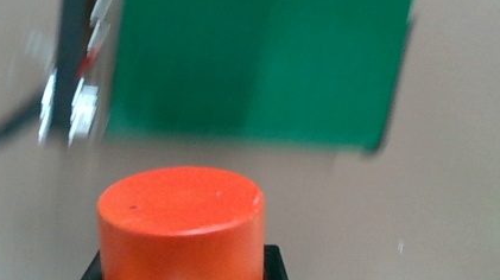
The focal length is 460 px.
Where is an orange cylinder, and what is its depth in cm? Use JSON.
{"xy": [182, 230], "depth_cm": 11.1}
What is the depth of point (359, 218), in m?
0.351
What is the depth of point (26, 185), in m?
0.268
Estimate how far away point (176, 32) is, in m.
0.208
